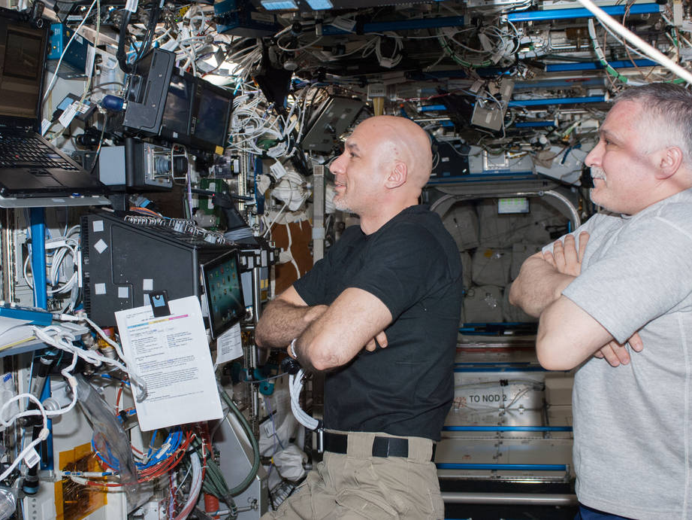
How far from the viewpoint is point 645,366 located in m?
1.59

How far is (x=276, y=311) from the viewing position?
2.34 meters

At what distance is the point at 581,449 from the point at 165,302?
1.64 meters

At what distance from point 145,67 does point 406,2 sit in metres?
1.25

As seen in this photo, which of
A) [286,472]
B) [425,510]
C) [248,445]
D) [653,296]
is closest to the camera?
[653,296]

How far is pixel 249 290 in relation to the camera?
3401 millimetres

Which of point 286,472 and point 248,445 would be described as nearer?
point 248,445

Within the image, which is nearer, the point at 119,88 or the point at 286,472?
the point at 119,88

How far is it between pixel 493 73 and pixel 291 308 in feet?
9.13

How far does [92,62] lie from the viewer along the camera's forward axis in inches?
110

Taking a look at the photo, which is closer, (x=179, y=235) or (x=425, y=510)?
(x=425, y=510)

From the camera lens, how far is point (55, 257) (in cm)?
255

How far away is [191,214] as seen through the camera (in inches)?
134

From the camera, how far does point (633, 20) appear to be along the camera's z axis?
3635mm

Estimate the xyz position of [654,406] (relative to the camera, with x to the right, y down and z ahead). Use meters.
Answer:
(0.81, 0.39, 1.58)

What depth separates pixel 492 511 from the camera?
5.17 metres

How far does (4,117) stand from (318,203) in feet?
10.4

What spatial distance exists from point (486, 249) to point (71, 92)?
6.63 metres

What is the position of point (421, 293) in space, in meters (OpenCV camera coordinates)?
(0.25, 0.11, 1.96)

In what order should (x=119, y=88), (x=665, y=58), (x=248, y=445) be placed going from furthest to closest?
(x=248, y=445) > (x=119, y=88) > (x=665, y=58)

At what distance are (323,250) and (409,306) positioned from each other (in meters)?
3.52

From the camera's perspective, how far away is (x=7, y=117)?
232cm

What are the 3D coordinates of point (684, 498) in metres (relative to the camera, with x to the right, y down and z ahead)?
(0.88, 0.62, 1.56)
